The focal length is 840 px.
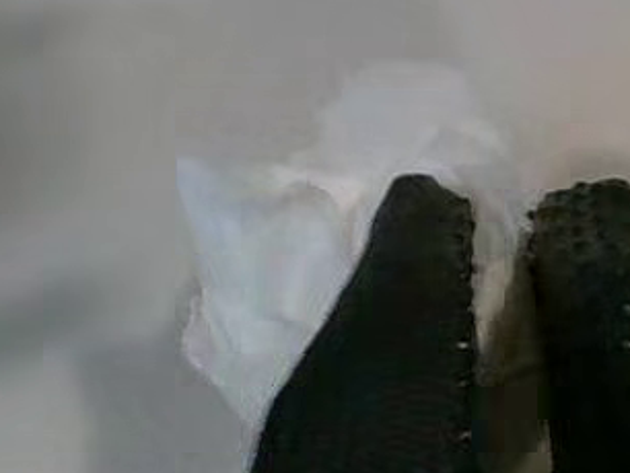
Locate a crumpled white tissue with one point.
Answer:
(274, 247)

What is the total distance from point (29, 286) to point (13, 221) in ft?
0.056

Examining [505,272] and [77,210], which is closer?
[505,272]

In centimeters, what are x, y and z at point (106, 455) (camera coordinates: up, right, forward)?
(-4.2, -3.9, 17.3)

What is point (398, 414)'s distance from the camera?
62 millimetres

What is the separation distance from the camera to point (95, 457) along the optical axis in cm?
17.4

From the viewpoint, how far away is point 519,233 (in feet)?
0.310

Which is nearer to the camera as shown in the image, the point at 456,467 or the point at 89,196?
the point at 456,467

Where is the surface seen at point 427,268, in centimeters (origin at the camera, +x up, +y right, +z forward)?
(-0.3, 1.0, 7.5)

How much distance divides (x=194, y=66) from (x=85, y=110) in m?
0.027

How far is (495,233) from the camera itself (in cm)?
9.5

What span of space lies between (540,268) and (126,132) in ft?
0.455

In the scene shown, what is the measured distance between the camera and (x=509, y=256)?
0.092 metres

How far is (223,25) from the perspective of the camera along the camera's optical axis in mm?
209

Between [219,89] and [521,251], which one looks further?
[219,89]

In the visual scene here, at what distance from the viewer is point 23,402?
0.593 feet

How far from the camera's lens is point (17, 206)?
7.80 inches

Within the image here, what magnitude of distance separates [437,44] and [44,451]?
0.120m
